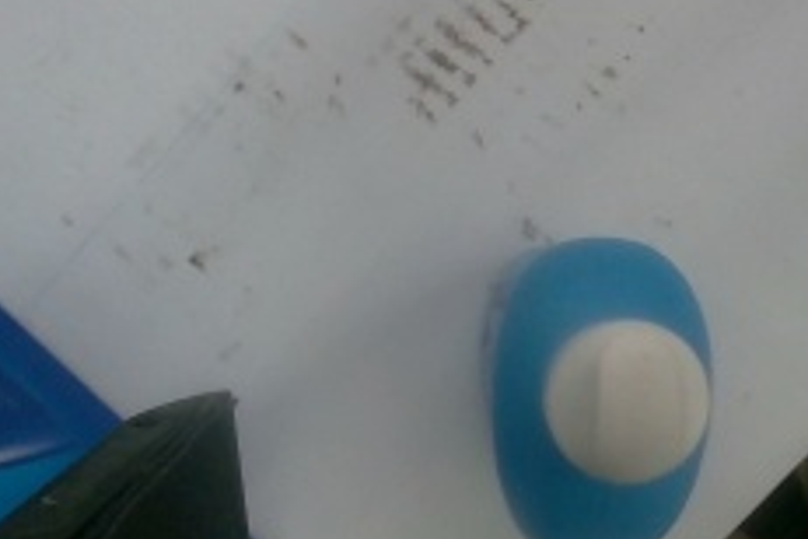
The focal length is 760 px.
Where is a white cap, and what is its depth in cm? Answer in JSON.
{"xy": [627, 400], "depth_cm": 14.4}
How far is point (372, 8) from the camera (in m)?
0.32
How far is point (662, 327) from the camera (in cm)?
15.7
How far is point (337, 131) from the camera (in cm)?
32.6
